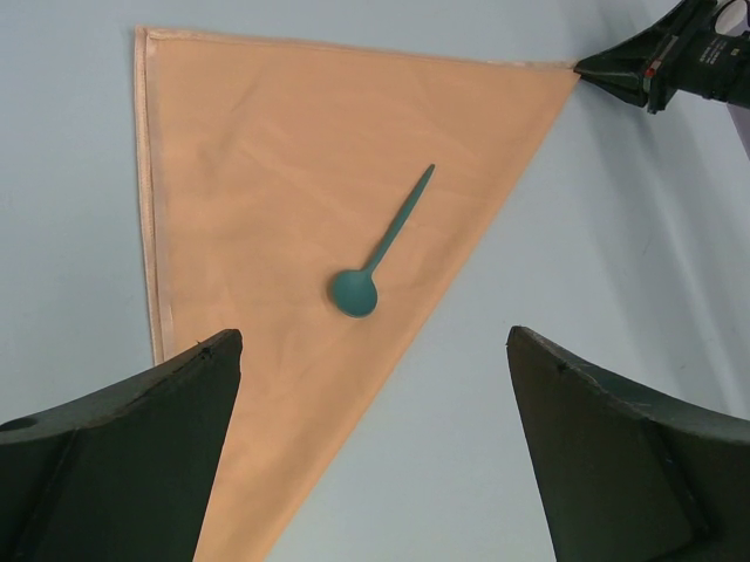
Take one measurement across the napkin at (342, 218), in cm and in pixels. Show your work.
Physical size ~ 39.0 cm
Edges: (319, 479), (357, 50)
Apparent size = sqrt((357 - 319)**2 + (479 - 50)**2) = 431 px
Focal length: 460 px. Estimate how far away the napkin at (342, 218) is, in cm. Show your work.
Distance = focal length * physical size / apparent size = 460 * 39.0 / 431 = 41.6 cm
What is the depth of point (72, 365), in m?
0.316
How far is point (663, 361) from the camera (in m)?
0.505
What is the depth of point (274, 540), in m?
0.338
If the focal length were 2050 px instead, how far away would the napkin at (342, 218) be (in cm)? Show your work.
Distance = focal length * physical size / apparent size = 2050 * 39.0 / 431 = 185.5 cm
